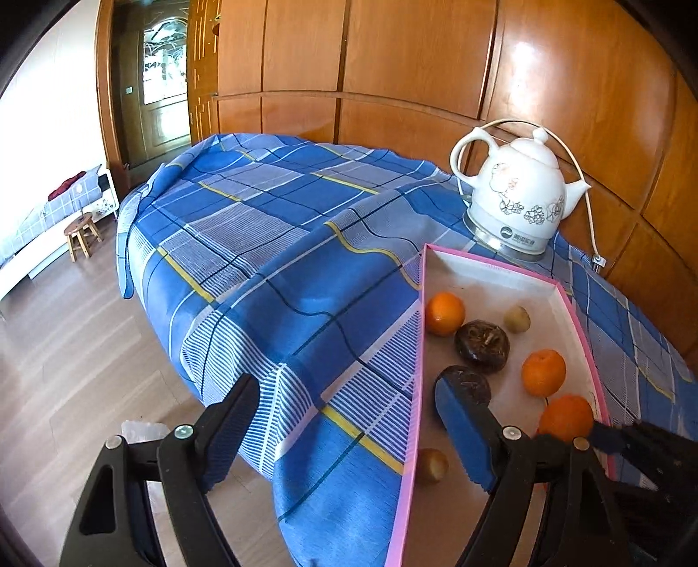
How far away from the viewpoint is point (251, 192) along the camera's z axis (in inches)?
15.88

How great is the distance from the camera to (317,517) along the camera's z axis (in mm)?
129

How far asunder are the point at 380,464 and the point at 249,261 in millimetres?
229

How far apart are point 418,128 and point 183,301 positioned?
0.583 metres

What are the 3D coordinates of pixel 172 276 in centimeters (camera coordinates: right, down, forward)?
(-19.8, -3.2, 25.6)

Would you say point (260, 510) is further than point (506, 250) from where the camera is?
Yes

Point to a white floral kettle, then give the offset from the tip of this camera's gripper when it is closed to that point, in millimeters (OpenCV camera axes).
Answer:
(519, 201), offset (229, -171, 152)

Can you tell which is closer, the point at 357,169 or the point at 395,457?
the point at 395,457

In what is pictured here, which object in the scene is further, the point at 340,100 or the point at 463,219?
the point at 340,100

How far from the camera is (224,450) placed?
7.0 cm

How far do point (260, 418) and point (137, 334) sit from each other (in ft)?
3.109

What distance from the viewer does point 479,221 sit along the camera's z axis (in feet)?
1.147

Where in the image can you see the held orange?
(565, 417)

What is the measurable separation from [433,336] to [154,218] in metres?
0.449

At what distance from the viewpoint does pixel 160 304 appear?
0.250 m

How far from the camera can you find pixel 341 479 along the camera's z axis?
142 millimetres

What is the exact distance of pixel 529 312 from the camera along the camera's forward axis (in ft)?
0.816

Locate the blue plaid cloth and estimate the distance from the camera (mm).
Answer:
[271,227], 329 mm

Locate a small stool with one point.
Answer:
[77, 231]

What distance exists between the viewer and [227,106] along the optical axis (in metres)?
0.840

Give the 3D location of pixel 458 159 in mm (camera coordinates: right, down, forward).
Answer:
(167, -215, 332)
